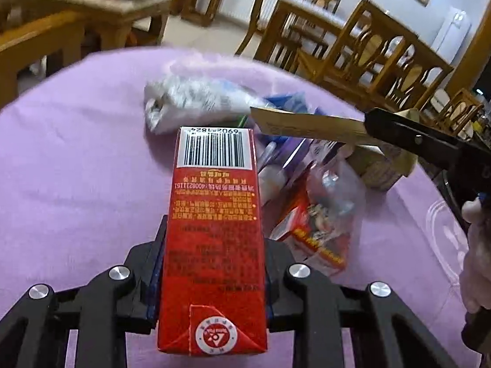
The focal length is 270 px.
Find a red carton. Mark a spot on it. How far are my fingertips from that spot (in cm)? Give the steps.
Where the fingertips would meet: at (210, 226), depth ≈ 13.1 cm
Red carton: at (212, 236), depth ≈ 8.7 cm
Ahead = object depth − fingertip depth = 8.7 − 13.1 = -4.4 cm
Right of the fingertips ≈ 0.1 cm
Down from the fingertips ≈ -0.8 cm
Straight-line distance = √(ahead² + right² + down²) = √((-4.4)² + 0.1² + (-0.8)²) = 4.5 cm
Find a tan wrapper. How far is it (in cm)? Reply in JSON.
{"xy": [308, 126], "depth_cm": 16.8}
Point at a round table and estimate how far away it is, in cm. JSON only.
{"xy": [49, 178], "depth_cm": 16.0}
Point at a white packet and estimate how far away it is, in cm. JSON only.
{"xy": [190, 104], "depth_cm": 22.4}
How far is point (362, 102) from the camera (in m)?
1.55
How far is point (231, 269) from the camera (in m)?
0.08
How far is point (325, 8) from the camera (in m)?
2.76
